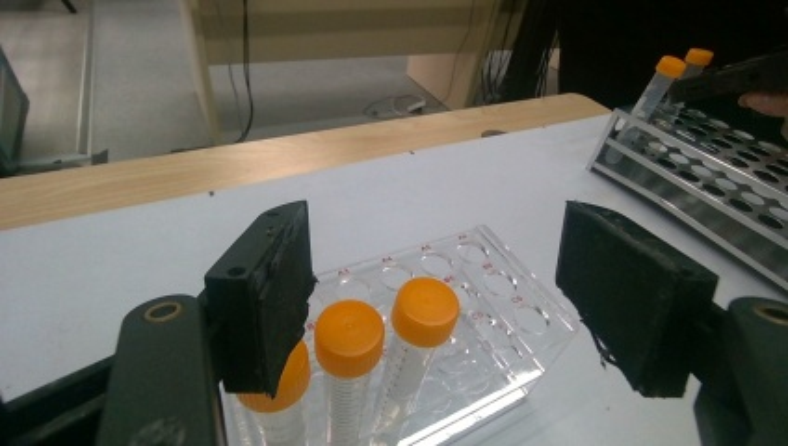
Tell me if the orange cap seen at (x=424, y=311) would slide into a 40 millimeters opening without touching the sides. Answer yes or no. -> yes
